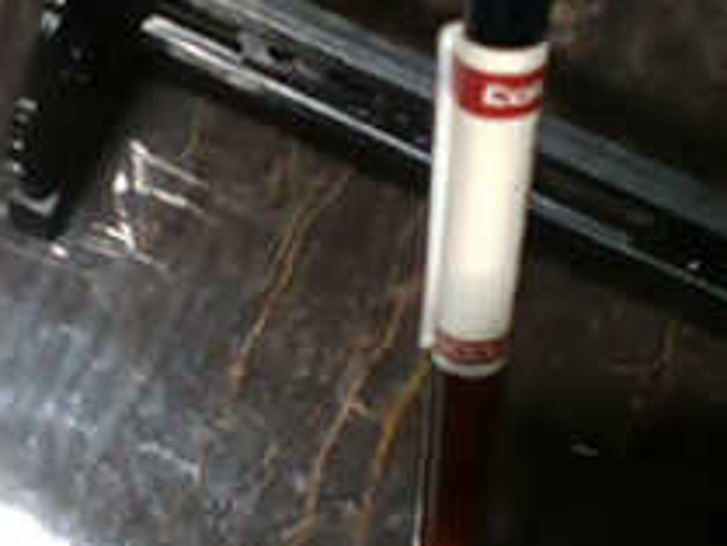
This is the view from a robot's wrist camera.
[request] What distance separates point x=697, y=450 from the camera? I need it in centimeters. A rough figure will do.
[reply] 46 centimeters
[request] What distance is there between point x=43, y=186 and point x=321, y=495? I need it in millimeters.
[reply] 118 millimeters
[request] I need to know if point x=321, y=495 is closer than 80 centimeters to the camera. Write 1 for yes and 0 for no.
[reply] 1
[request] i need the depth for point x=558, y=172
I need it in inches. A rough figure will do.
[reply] 14 inches
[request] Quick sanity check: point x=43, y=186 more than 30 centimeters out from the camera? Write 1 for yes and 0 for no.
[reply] 1
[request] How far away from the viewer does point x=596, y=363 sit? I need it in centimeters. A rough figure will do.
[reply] 46 centimeters
